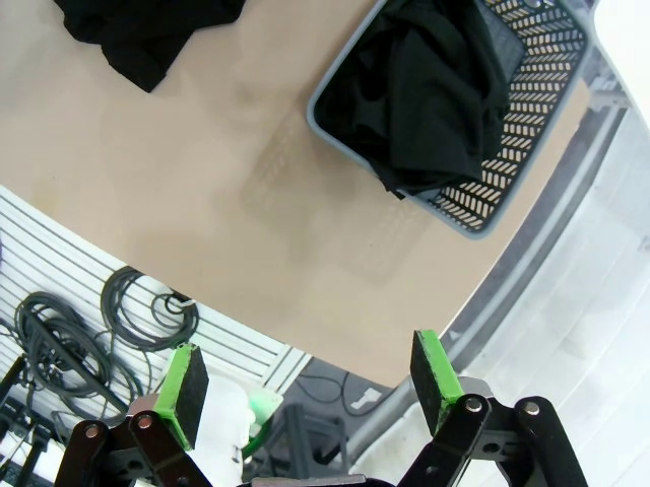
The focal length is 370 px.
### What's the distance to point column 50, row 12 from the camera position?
30 cm.

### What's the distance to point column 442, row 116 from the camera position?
27 cm.

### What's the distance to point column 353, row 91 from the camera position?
29 cm.

